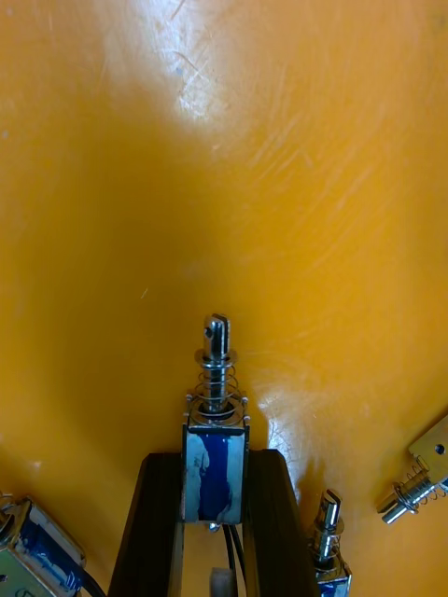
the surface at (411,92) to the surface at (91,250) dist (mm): 76
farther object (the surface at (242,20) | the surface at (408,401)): surface at (408,401)
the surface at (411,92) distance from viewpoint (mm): 77
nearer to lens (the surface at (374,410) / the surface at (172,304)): surface at (172,304)
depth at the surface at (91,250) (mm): 78
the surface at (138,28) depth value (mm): 66
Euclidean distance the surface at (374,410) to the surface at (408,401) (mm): 11
